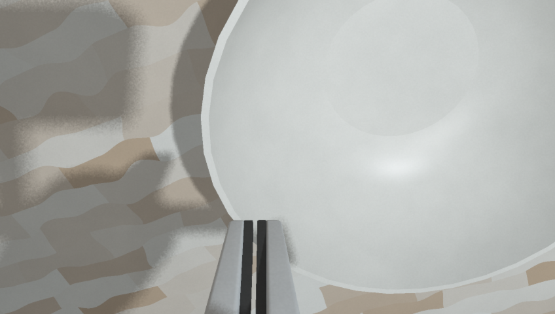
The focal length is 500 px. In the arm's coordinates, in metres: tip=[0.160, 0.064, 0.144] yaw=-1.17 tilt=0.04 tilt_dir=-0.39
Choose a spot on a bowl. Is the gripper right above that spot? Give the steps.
Bowl: pixel (388, 135)
Where the gripper would land: (252, 55)
Offset right in the image ≈ 0.072 m
Offset up in the image ≈ -0.058 m
Image right, in the arm's axes = (cos(yaw), sin(yaw)) = (cos(-1.17), sin(-1.17)) = (0.390, -0.921)
Image up, in the arm's axes = (-sin(yaw), cos(yaw)) = (0.921, 0.390)
Move = offset right * image right + offset up * image up = 0.072 * (0.390, -0.921) + (-0.058) * (0.921, 0.390) = (-0.025, -0.089) m
Target = tip + move = (0.160, 0.064) + (-0.025, -0.089) = (0.135, -0.025) m
Length of the move = sqrt((-0.025)^2 + (-0.089)^2) = 0.092 m
Lined up (within 0.02 m)? 0.092 >= 0.02, so no
